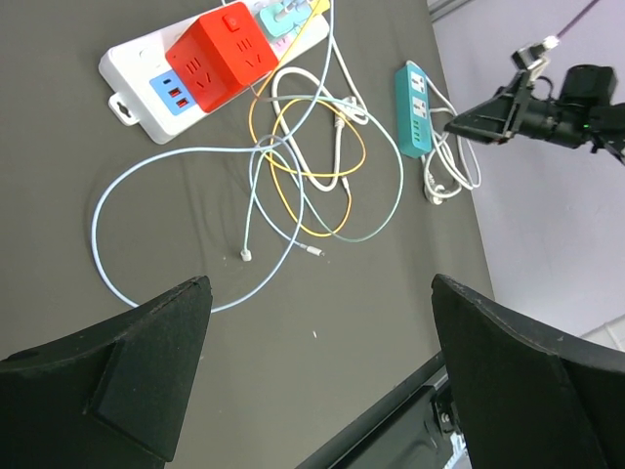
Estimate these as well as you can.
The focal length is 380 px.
[request] To tow the white power strip closer to the centre of the photo, which side of it should the rope be tied to, left or right?
[reply] Right
[request] Which way should the white power strip slide to get closer to the centre of the photo, left or right?
[reply] Right
